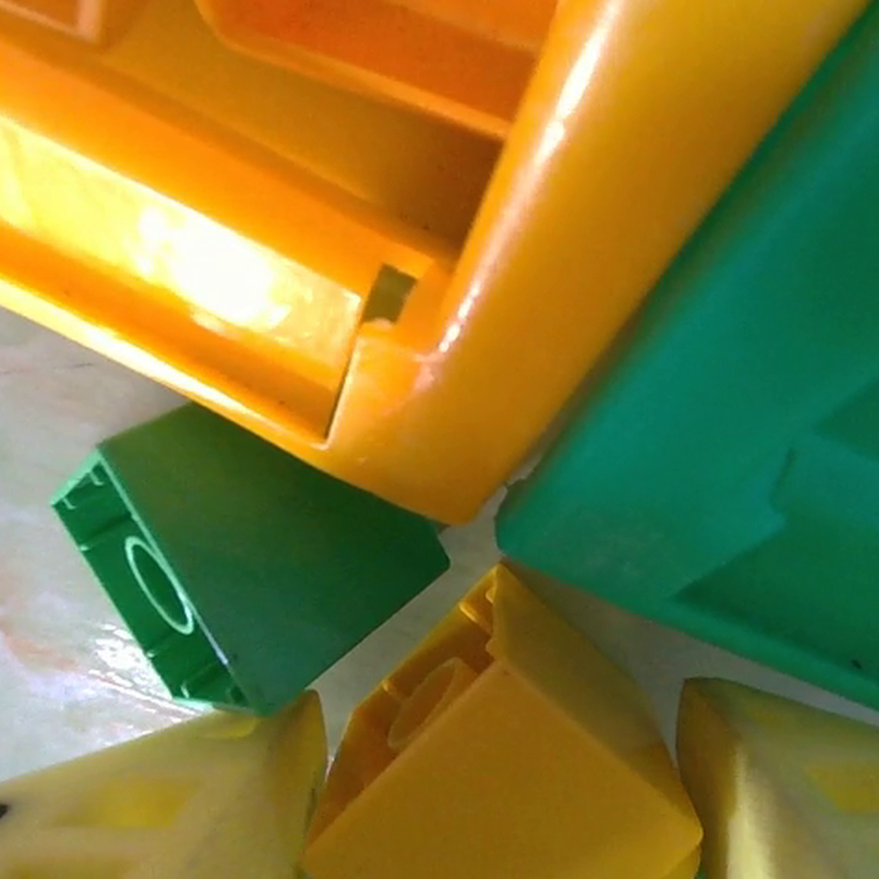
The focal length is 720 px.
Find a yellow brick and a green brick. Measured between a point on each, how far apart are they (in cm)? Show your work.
Yellow brick: at (492, 759), depth ≈ 6.8 cm
Green brick: at (252, 556), depth ≈ 7.6 cm
Difference across the image ≈ 3.1 cm
Depth difference = 7.6 - 6.8 = 0.8 cm
Straight-line distance = √(difference across the image² + depth difference²) = √(3.1² + 0.8²) = 3.2 cm
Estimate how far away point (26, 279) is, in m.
0.060
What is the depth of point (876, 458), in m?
0.051
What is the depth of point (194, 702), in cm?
8.5
